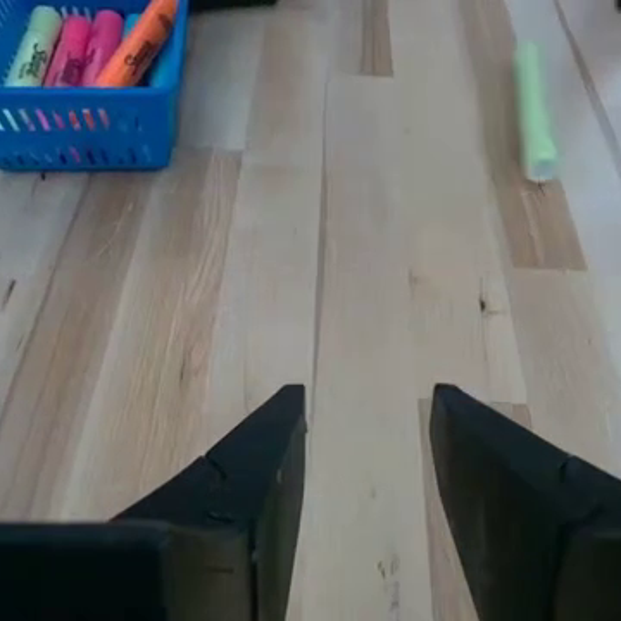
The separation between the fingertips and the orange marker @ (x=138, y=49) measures 27cm.
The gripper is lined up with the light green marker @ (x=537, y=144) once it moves 11cm to the right and 4cm up.
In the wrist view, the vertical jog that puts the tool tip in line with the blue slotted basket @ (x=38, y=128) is 5cm up.
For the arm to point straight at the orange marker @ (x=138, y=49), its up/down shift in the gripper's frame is 9cm up.
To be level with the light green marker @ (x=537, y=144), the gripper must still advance 23cm.
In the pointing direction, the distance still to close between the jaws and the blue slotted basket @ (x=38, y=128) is 18cm.
